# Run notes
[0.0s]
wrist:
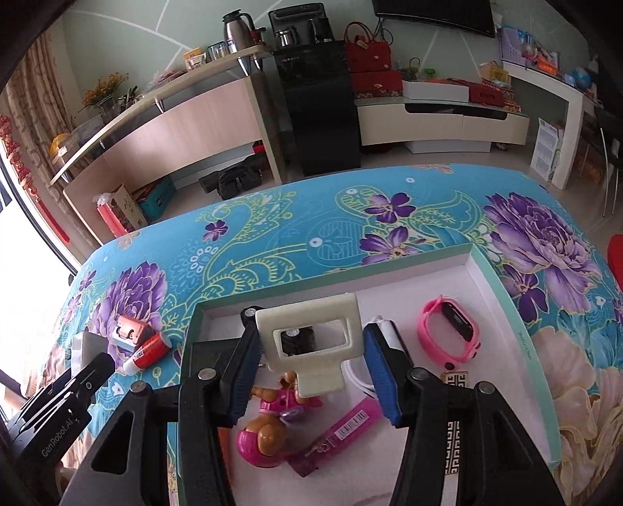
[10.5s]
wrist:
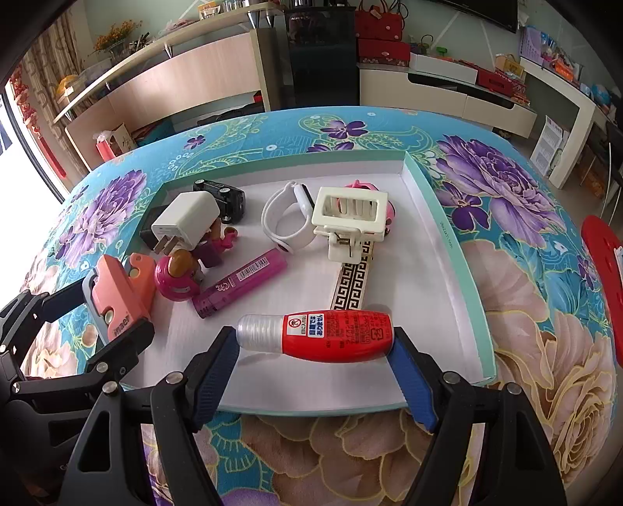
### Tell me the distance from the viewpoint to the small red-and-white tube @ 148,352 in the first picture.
around 210 mm

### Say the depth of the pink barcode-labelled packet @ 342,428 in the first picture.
around 142 mm

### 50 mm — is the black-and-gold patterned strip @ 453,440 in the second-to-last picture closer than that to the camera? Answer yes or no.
no

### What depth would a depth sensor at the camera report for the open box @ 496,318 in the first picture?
around 170 mm

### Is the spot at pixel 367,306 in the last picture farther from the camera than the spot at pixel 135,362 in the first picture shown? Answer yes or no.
no

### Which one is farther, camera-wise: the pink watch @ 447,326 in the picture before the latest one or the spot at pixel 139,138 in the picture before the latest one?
the spot at pixel 139,138 in the picture before the latest one

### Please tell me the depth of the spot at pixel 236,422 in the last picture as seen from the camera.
around 131 mm

